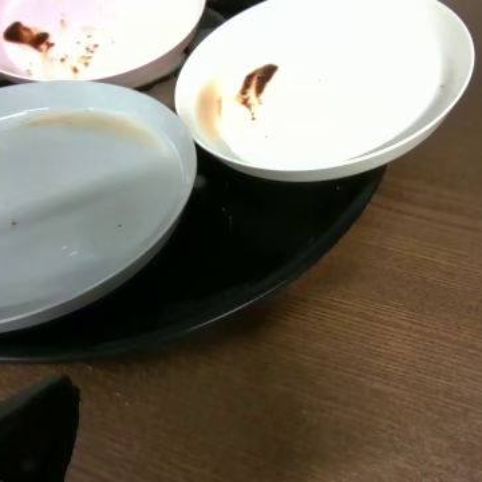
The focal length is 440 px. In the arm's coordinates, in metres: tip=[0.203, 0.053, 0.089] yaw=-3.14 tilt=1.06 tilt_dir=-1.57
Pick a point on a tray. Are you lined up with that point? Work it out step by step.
Tray: pixel (259, 255)
Spot straight below the gripper: (282, 470)
Offset right in the picture: about -0.013 m
Offset up in the picture: about 0.101 m
Picture right, in the arm's axes = (cos(yaw), sin(yaw)) = (cos(-3.14), sin(-3.14)) = (-1.000, -0.002)
Picture up, in the arm's axes = (-sin(yaw), cos(yaw)) = (0.002, -1.000)
Move = offset right * picture right + offset up * picture up = -0.013 * (-1.000, -0.002) + 0.101 * (0.002, -1.000) = (0.013, -0.101) m
Goal = tip + move = (0.203, 0.053) + (0.013, -0.101) = (0.216, -0.048) m
Distance to move = sqrt(0.013^2 + (-0.101)^2) = 0.102 m
Lined up (within 0.02 m)? 0.102 >= 0.02, so no
